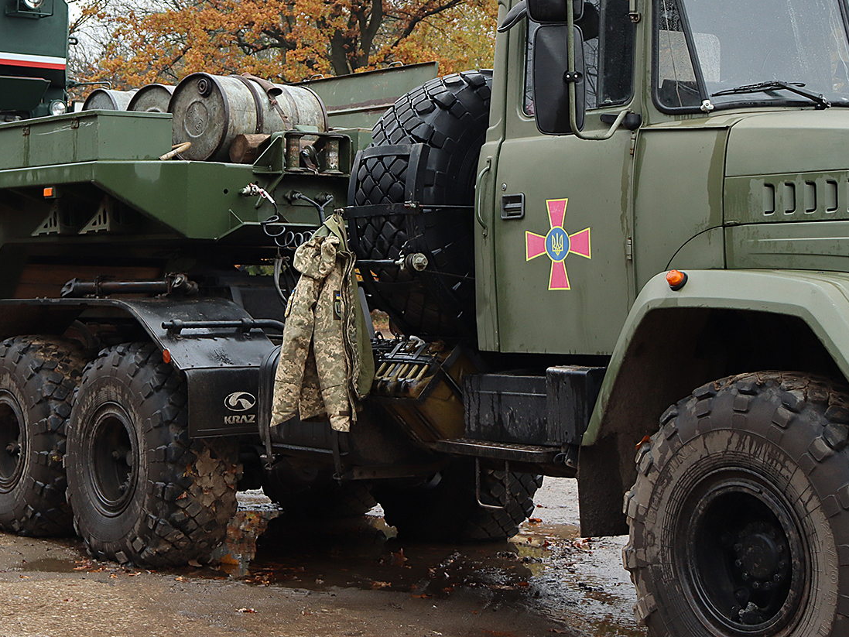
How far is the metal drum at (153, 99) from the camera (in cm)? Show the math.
Edge pixels: (132, 96), (171, 98)
Actual size ≈ 23.0 cm
Apparent size = √((171 - 132)² + (98 - 96)²) = 39 px
Focal length ≈ 1450 px
Distance = focal length × actual size / apparent size = 1450 × 23.0 / 39 = 855.1 cm
